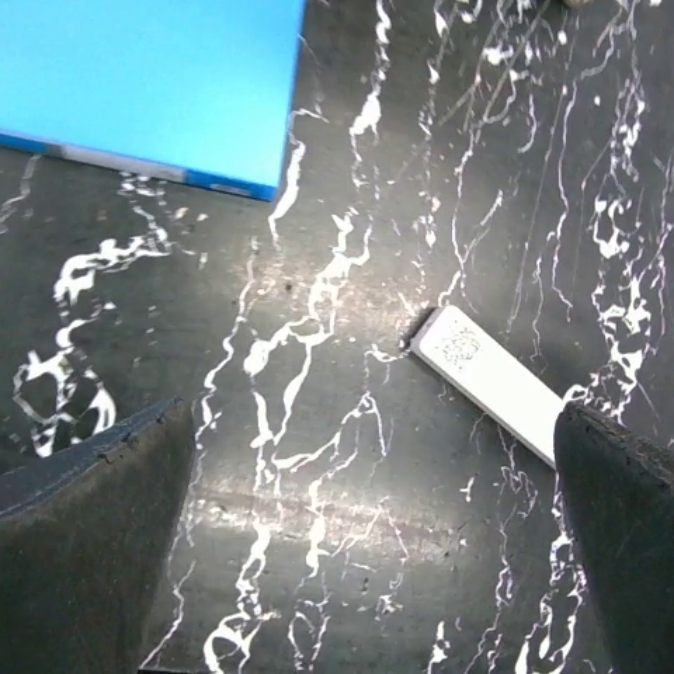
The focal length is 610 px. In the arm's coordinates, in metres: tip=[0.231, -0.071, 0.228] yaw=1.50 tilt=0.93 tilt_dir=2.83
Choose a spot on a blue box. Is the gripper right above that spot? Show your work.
Blue box: at (142, 87)
Where the gripper would land: (264, 377)
Gap right in the image ≈ -0.067 m
Gap up in the image ≈ 0.154 m
Image right, in the arm's axes = (cos(yaw), sin(yaw)) = (cos(1.50), sin(1.50)) = (0.071, 0.997)
Image up, in the arm's axes = (-sin(yaw), cos(yaw)) = (-0.997, 0.071)
Move = gap right · image right + gap up · image up = -0.067 · (0.071, 0.997) + 0.154 · (-0.997, 0.071) = (-0.158, -0.056) m
Goal = tip + move = (0.231, -0.071) + (-0.158, -0.056) = (0.073, -0.127) m
Distance to move = √((-0.158)² + (-0.056)²) = 0.168 m
Lined up (within 0.02 m)? 0.168 ≥ 0.02, so no
